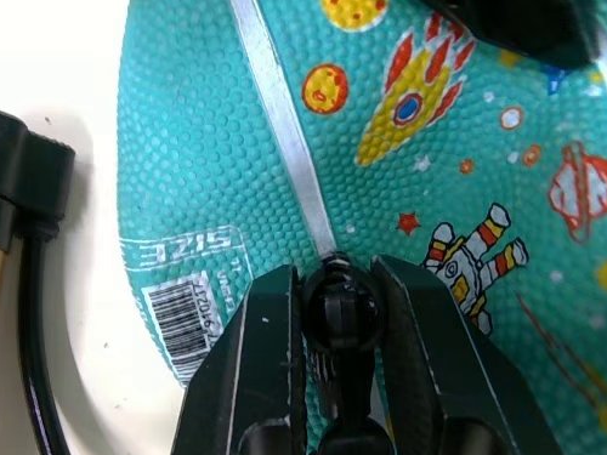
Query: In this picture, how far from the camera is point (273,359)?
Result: 6.7 centimeters from the camera.
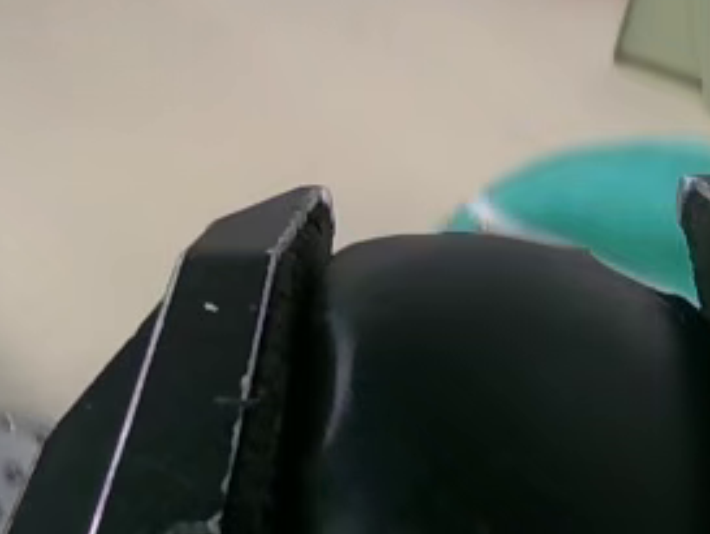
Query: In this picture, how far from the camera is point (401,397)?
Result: 7.0 centimeters from the camera.
